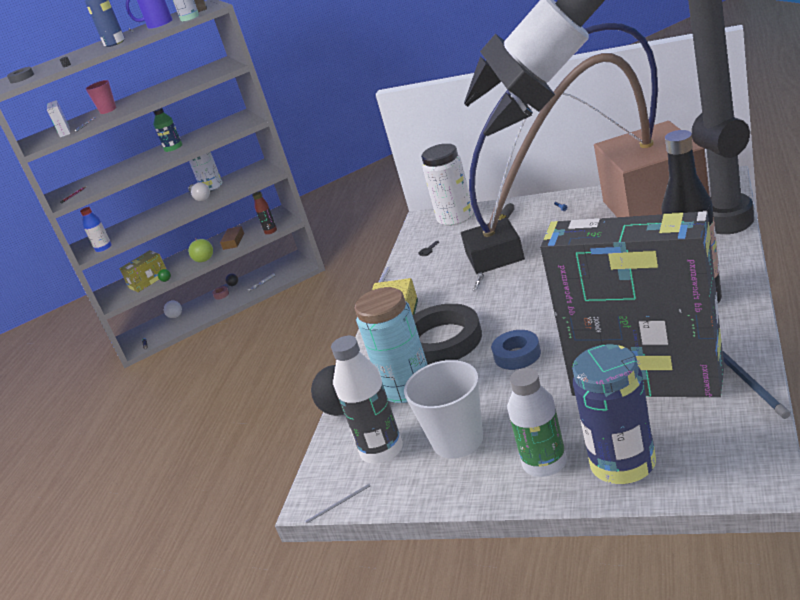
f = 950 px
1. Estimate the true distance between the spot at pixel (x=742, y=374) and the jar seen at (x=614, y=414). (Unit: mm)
It's about 224 mm.
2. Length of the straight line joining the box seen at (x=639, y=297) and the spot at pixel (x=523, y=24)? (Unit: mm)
Approximately 340 mm.
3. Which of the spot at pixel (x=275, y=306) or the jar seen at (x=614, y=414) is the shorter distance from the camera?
The jar seen at (x=614, y=414) is nearer the lens.
